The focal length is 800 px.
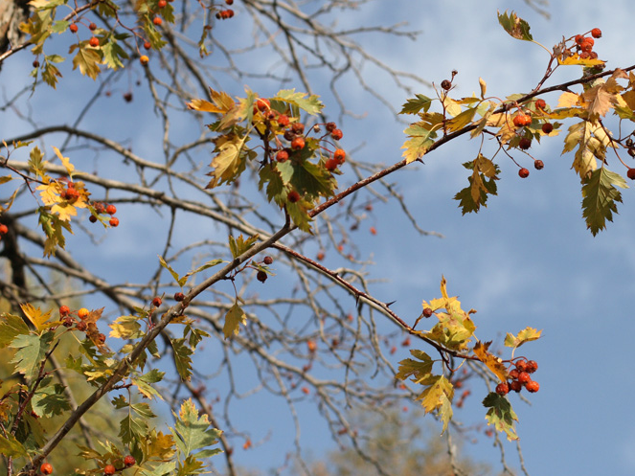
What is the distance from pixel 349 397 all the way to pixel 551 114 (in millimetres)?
2238

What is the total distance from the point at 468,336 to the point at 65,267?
3459mm

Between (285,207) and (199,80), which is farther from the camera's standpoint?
(199,80)

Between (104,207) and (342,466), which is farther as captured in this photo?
(342,466)

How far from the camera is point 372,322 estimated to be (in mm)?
3625

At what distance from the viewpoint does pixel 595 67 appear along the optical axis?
1859 mm

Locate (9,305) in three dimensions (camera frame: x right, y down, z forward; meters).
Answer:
(-2.20, 0.48, 5.67)

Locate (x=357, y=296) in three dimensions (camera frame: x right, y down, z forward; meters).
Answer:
(0.10, 0.15, 2.05)

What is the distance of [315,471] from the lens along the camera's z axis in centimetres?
1734

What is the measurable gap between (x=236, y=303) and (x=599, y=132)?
0.95m

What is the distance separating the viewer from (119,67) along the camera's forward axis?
9.90ft

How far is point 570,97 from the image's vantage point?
6.18ft

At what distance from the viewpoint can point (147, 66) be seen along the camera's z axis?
13.0 feet

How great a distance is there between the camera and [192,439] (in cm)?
193

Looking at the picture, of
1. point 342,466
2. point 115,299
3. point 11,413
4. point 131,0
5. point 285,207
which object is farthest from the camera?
point 342,466

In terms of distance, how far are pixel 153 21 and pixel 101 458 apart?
2041 mm

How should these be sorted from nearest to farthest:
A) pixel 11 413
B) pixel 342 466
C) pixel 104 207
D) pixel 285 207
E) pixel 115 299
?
pixel 285 207 → pixel 11 413 → pixel 104 207 → pixel 115 299 → pixel 342 466

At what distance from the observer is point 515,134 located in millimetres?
1840

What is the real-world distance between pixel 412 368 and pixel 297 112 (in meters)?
0.65

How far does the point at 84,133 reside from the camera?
451cm

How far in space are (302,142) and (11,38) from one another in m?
2.79

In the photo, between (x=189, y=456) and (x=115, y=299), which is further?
(x=115, y=299)

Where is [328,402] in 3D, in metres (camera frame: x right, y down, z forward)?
(0.06, 0.91, 4.35)
